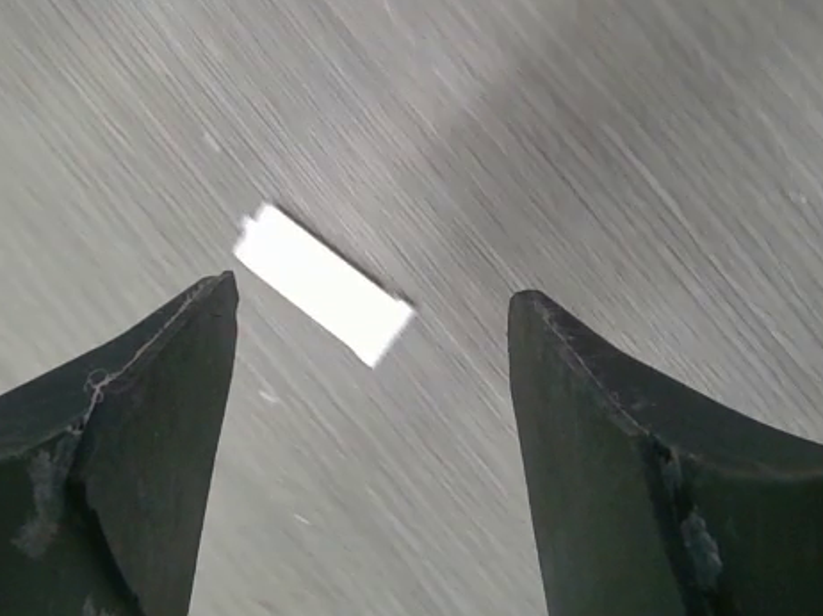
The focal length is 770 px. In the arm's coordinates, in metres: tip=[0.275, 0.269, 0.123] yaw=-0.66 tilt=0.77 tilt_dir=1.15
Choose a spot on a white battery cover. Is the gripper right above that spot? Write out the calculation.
White battery cover: at (323, 285)
Spot straight below the gripper: (450, 219)
Gap right in the image ≈ -0.045 m
Gap up in the image ≈ -0.025 m
Image right, in the arm's axes = (cos(yaw), sin(yaw)) = (cos(-0.66), sin(-0.66)) = (0.790, -0.613)
Image up, in the arm's axes = (-sin(yaw), cos(yaw)) = (0.613, 0.790)
Move = gap right × image right + gap up × image up = -0.045 × (0.790, -0.613) + (-0.025) × (0.613, 0.790) = (-0.051, 0.008) m
New position = tip + move = (0.275, 0.269) + (-0.051, 0.008) = (0.224, 0.277) m
Distance to move = √((-0.051)² + 0.008²) = 0.052 m
Lined up (within 0.02 m)? 0.052 ≥ 0.02, so no
